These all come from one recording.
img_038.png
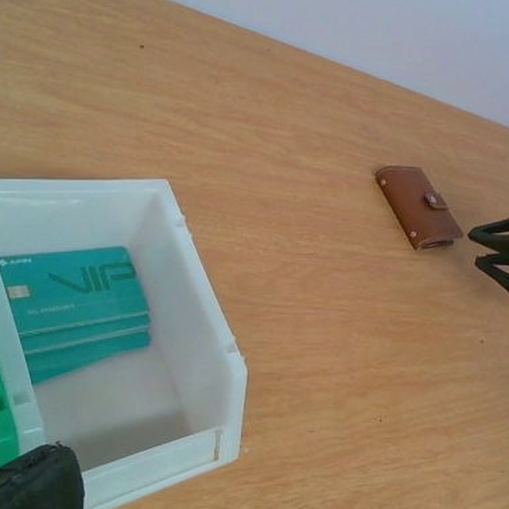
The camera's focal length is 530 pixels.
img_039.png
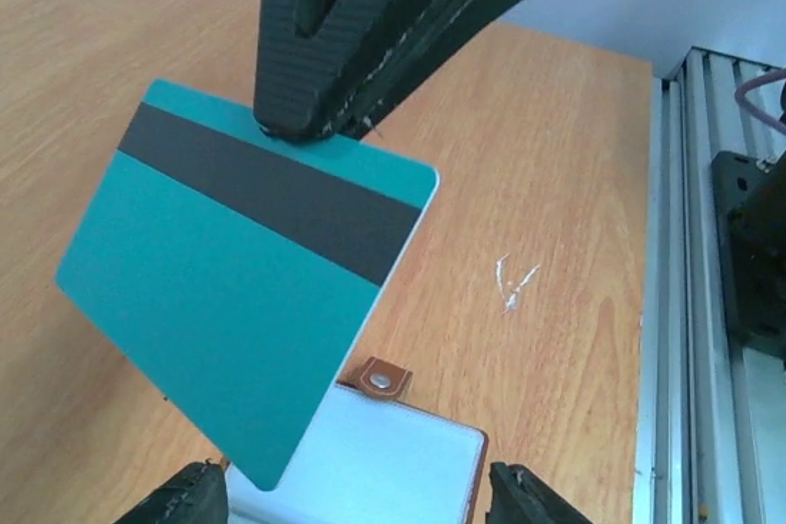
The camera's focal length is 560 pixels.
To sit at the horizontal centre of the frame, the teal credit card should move right.
